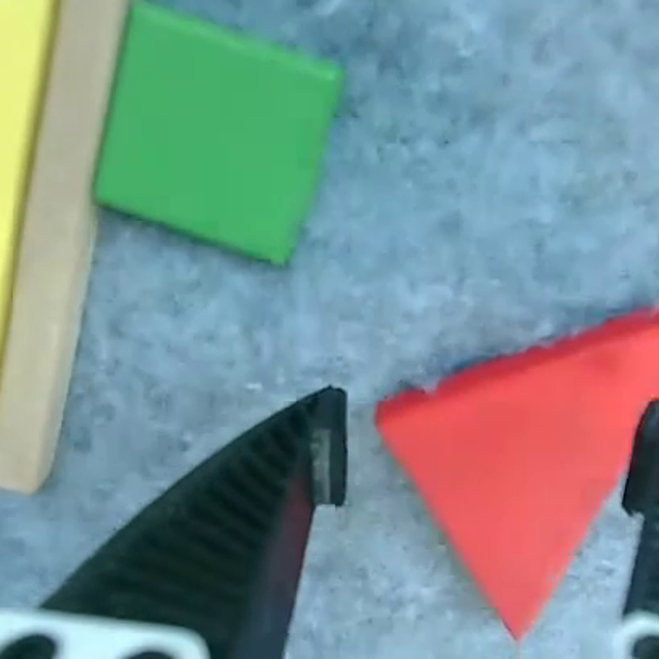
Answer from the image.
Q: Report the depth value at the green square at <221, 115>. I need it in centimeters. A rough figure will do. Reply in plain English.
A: From the lens, the green square at <221, 115> is about 12 cm away.
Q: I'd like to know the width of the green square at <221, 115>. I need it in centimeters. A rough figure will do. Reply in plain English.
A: The green square at <221, 115> has a width of 4 cm.
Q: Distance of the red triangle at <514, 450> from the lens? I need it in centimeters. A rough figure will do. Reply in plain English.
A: From the viewpoint of this photo, the red triangle at <514, 450> is 14 cm away.
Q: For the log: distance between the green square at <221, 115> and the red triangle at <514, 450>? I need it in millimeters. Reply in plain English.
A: As the crow flies, the green square at <221, 115> to the red triangle at <514, 450> is 81 mm.
